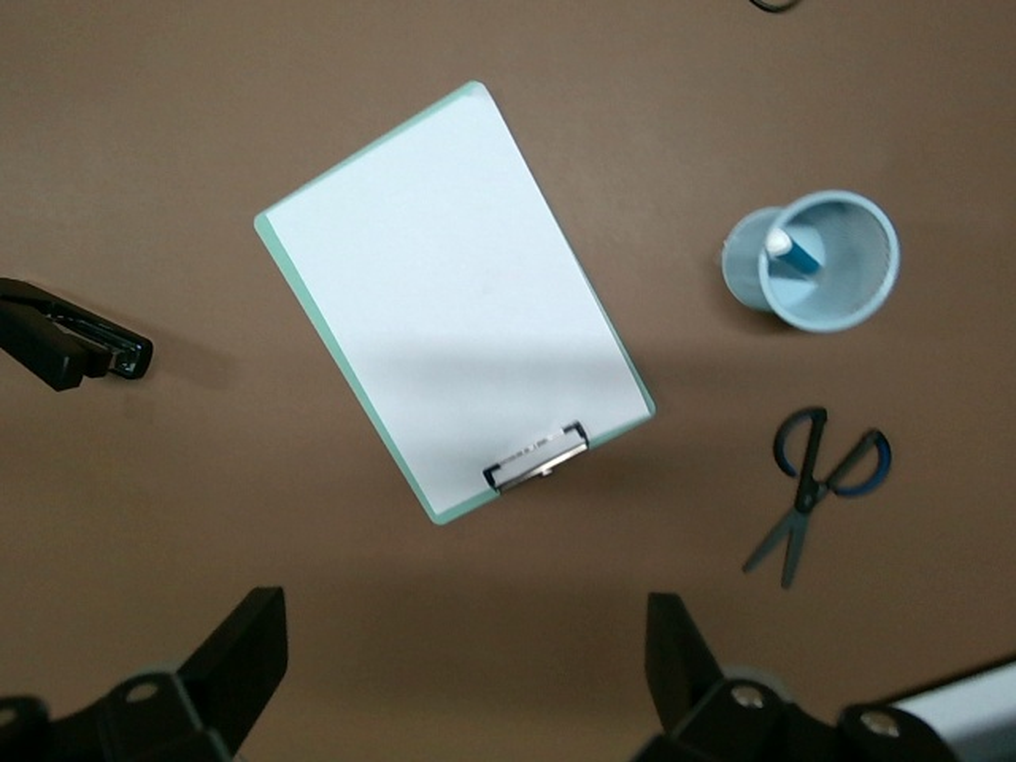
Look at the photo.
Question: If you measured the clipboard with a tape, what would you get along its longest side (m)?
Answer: 0.309

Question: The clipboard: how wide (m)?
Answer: 0.220

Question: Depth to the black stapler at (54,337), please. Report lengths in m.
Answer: 0.469

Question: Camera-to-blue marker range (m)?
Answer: 0.374

